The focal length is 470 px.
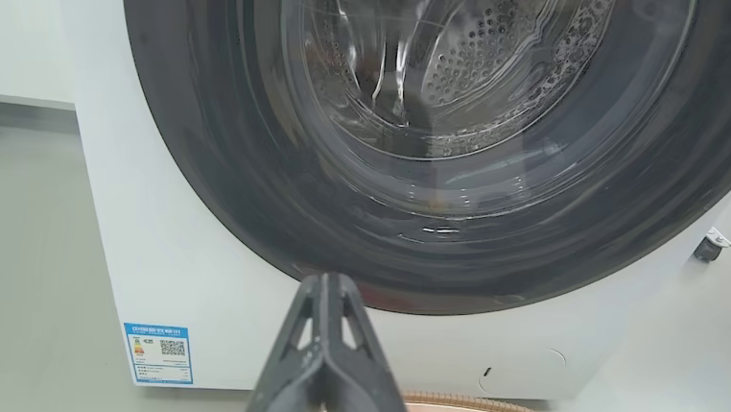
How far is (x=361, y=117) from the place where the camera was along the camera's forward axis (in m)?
0.432

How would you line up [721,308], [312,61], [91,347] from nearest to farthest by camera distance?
[312,61]
[91,347]
[721,308]

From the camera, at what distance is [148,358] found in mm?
520

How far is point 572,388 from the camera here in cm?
68.6

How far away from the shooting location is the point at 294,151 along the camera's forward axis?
409 mm

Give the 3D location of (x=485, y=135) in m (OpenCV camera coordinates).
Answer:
(0.112, -0.064, 0.463)

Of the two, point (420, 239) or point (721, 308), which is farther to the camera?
point (721, 308)

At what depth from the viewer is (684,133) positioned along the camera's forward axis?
0.427m

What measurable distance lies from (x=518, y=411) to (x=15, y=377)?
0.593 m

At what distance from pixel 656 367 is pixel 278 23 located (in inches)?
32.88

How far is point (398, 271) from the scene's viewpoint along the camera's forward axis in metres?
0.479

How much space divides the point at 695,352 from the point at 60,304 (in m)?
1.072

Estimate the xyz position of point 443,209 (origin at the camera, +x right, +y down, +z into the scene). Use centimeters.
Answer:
(7.4, 0.5, 46.2)

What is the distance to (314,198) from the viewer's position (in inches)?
17.01

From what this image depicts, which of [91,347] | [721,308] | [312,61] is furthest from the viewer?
[721,308]

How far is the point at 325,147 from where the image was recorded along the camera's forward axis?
41.9cm

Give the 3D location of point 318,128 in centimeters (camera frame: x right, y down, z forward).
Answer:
(-4.1, -6.5, 41.1)

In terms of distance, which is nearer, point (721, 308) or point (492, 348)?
point (492, 348)

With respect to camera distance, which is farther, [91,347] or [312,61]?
[91,347]

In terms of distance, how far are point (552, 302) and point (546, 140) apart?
210mm

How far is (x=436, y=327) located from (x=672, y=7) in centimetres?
38.6

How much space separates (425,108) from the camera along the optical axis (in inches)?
17.71

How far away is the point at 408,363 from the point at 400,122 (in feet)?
1.095
